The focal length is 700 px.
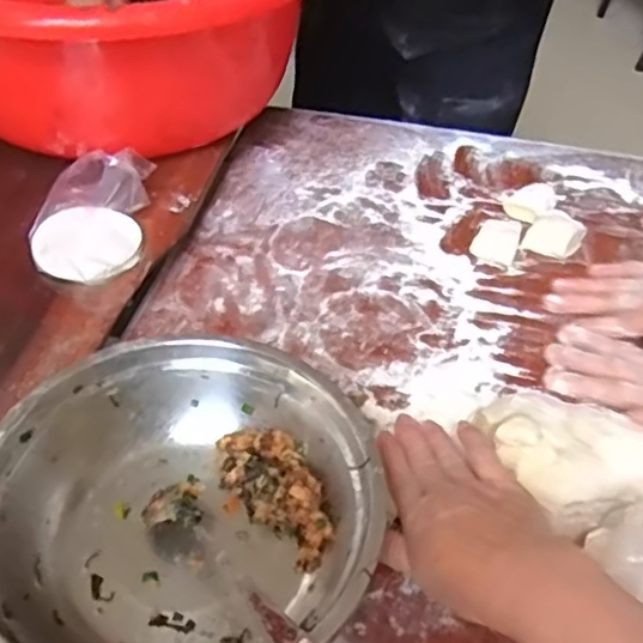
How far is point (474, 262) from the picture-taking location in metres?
0.650

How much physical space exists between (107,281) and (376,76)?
49.6cm

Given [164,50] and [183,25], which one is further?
[164,50]

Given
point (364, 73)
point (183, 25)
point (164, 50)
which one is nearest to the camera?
point (183, 25)

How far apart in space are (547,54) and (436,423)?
225.0cm

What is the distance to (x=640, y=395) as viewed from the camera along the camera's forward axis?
0.521 m

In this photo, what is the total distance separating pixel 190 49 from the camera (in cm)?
64.3

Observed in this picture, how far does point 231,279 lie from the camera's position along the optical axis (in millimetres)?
627

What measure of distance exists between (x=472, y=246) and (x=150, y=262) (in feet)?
0.952

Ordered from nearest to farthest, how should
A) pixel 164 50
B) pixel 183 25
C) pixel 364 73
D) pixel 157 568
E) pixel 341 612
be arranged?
pixel 341 612, pixel 157 568, pixel 183 25, pixel 164 50, pixel 364 73

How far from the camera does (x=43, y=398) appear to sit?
45.0 centimetres

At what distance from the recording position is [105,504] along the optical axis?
18.29 inches

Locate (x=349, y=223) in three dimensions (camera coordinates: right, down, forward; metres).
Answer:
(0.026, -0.095, 0.687)

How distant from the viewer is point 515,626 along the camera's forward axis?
34.8cm

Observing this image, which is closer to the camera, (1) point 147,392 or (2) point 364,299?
(1) point 147,392

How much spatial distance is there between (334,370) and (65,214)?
26.1cm

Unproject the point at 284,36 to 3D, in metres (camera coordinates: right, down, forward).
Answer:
(-0.037, -0.280, 0.700)

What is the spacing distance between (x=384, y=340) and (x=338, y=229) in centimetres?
14.9

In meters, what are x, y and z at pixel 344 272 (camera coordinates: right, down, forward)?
(0.020, -0.044, 0.636)

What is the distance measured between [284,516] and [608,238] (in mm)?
424

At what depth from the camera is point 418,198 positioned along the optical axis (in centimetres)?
71.8

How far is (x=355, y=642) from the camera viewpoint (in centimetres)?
41.1
